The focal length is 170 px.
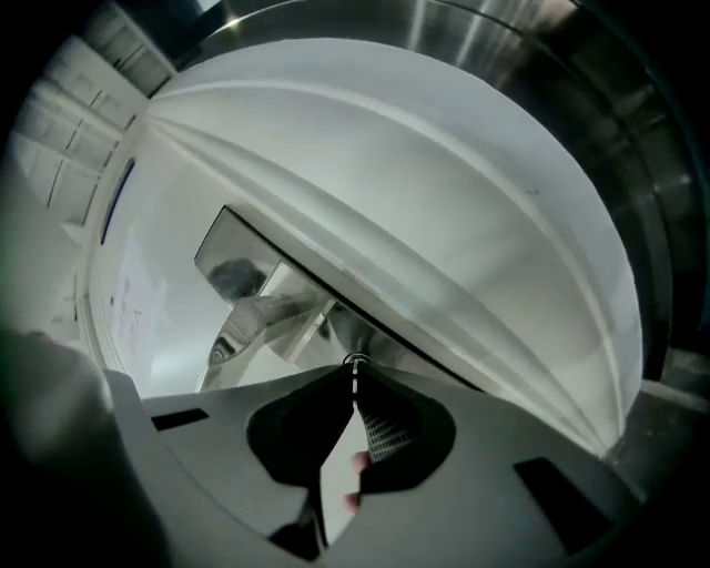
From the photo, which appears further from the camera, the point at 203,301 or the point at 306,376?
the point at 203,301

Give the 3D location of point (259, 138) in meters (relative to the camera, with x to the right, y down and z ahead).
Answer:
(-0.078, -0.117, 0.098)

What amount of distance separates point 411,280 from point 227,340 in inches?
4.04

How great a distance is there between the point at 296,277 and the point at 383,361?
8.7 cm

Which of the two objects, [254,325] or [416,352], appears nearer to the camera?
[254,325]

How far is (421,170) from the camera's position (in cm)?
8.2

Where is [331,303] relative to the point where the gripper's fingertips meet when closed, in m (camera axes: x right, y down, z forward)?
(-0.011, -0.039, 0.011)

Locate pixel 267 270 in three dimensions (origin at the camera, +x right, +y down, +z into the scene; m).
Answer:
(-0.070, -0.011, 0.124)

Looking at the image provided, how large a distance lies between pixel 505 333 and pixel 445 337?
4.3 cm

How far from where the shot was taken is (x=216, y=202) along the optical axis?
0.453 feet

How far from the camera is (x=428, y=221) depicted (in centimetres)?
8.7

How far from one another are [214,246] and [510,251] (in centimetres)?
23.7

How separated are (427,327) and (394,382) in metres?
0.040

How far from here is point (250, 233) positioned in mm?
128

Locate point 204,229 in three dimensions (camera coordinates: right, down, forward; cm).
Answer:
(-16.3, -5.9, 14.0)

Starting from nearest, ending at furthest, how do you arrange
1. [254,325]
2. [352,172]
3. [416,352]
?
[254,325], [352,172], [416,352]

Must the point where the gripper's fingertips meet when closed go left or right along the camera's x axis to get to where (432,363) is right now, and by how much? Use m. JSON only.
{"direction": "right", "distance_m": 0.065}

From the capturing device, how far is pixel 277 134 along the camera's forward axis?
0.311 feet

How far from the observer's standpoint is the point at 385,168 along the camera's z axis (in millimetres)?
86

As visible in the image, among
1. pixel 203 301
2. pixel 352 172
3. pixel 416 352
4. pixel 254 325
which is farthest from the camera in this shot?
pixel 203 301

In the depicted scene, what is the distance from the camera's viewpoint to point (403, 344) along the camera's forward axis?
0.116 metres

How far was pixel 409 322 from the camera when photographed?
0.386 ft

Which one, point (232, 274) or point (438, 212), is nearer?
point (438, 212)

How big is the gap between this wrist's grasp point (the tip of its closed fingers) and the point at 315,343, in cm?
2.7

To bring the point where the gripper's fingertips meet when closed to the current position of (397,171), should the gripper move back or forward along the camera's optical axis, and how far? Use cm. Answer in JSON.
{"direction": "back", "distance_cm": 2.1}

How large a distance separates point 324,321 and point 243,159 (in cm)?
14.8

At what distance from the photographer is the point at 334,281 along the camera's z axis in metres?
0.125
